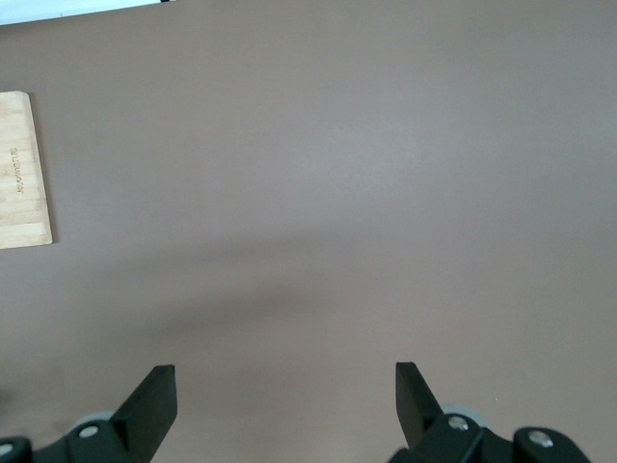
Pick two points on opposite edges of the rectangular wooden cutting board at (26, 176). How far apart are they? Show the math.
Physical size ≈ 23.6 cm
Opposite edges: (26, 94), (26, 245)
Size in pixels = 245 - 94 = 151 px
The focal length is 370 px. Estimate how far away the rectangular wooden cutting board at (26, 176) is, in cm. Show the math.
Distance = focal length × physical size / size in pixels = 370 × 23.6 / 151 = 57.8 cm
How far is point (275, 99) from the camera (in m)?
0.577
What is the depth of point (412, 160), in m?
0.584
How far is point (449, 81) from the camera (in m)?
0.572
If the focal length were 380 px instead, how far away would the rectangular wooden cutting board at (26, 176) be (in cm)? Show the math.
Distance = focal length × physical size / size in pixels = 380 × 23.6 / 151 = 59.4 cm
